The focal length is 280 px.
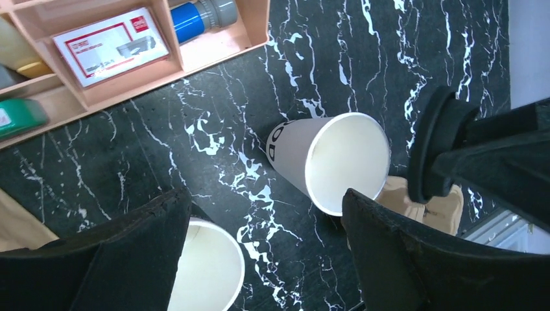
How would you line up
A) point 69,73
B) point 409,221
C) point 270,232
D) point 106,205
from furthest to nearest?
point 270,232, point 106,205, point 69,73, point 409,221

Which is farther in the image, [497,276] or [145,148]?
[145,148]

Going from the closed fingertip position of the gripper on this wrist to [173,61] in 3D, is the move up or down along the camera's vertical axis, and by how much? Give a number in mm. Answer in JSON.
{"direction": "up", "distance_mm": 99}

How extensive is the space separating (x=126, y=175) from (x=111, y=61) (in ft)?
0.355

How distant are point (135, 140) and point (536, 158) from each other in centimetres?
29.4

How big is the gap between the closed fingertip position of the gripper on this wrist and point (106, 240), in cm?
8.5

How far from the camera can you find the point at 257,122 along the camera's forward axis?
12.26 inches

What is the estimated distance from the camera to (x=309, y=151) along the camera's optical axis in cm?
21.5

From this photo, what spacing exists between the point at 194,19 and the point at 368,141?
0.607 feet

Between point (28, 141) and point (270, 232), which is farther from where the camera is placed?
point (270, 232)

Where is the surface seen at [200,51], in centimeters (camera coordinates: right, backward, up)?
(-6.7, -27.1, 10.4)

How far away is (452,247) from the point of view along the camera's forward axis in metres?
0.069

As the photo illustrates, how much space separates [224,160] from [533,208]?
0.247 metres

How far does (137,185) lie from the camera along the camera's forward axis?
273 millimetres

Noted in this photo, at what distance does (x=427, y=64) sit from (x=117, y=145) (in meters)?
0.413

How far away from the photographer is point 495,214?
1.804 feet

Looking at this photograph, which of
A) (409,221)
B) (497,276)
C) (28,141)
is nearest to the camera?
(497,276)

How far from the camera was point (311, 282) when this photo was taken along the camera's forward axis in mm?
386

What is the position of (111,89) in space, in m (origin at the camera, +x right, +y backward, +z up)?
(-0.127, -0.223, 0.055)

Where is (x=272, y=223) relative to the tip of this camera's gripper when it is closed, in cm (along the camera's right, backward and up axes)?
(0.5, -19.3, -6.2)

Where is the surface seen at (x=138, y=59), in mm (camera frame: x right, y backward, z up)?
(-103, -217, 77)

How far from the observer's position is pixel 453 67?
16.67 inches

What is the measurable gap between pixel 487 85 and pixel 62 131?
597 mm

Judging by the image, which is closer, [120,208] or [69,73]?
[69,73]

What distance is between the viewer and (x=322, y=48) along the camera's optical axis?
0.327 metres

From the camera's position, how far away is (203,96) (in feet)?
0.927

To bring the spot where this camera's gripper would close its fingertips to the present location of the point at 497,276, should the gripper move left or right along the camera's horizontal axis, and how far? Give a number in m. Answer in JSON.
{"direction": "right", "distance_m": 0.042}
